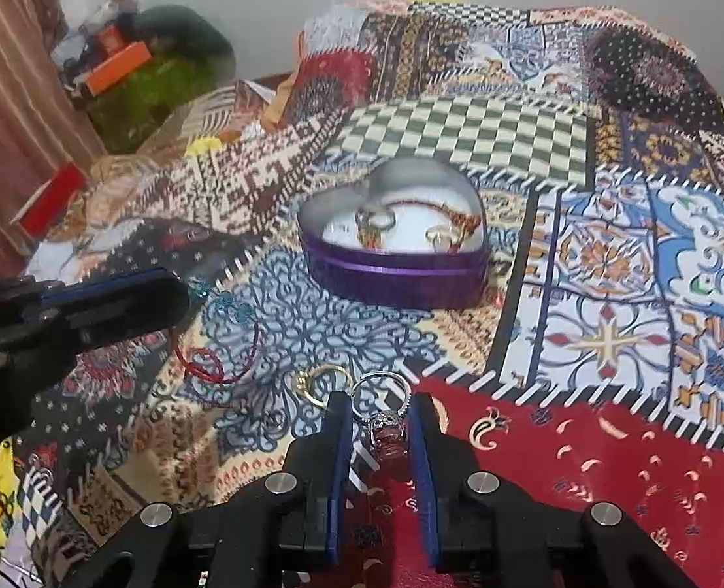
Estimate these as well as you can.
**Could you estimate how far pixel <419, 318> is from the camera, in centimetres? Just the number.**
19.2

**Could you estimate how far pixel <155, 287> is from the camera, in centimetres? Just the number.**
11.5

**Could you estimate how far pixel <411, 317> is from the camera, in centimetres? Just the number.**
19.2

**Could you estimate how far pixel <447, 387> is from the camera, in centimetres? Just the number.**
15.8

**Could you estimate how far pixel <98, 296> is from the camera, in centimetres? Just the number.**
10.6

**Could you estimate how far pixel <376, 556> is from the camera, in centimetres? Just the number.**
10.1

